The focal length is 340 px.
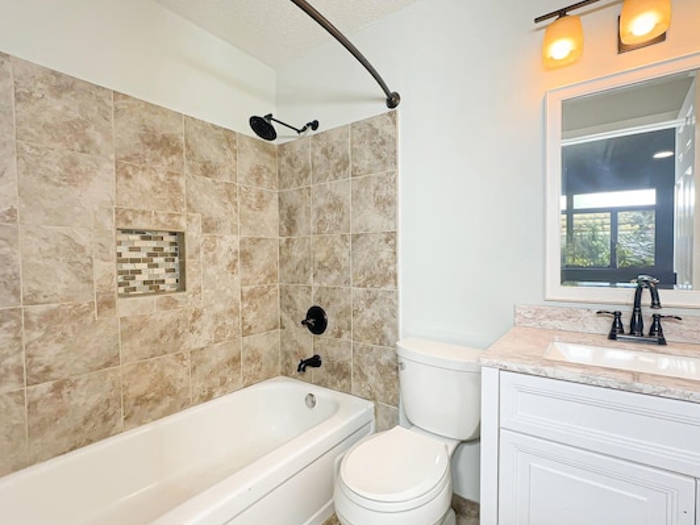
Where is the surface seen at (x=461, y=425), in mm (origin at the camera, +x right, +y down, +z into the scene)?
(467, 680, 1375)

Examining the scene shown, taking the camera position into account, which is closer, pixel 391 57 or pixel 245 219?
pixel 391 57

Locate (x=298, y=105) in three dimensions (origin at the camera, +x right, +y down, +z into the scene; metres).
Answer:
(-0.31, -0.97, 2.16)

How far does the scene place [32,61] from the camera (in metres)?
1.40

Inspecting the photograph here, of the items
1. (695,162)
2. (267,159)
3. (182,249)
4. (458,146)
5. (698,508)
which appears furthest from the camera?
(267,159)

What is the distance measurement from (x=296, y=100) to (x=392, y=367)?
67.3 inches

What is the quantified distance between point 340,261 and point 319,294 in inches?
10.4

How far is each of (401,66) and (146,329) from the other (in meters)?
1.82

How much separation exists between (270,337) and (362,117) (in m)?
1.46

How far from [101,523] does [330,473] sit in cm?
95

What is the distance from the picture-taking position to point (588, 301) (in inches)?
50.1

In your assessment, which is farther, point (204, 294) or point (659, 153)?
point (204, 294)

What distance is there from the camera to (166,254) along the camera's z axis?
1816 millimetres

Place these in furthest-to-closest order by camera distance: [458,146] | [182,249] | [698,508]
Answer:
[182,249] → [458,146] → [698,508]

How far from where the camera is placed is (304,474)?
56.4 inches

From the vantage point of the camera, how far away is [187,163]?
1.84 meters

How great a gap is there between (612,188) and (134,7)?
88.2 inches

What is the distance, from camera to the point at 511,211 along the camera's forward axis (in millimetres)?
1429

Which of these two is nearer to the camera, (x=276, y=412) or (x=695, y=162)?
(x=695, y=162)

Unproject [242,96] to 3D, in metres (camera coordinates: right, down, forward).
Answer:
(-0.64, -1.00, 2.11)

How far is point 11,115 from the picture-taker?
135 centimetres

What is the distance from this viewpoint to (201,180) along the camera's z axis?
189 cm

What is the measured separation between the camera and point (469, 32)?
5.01 ft
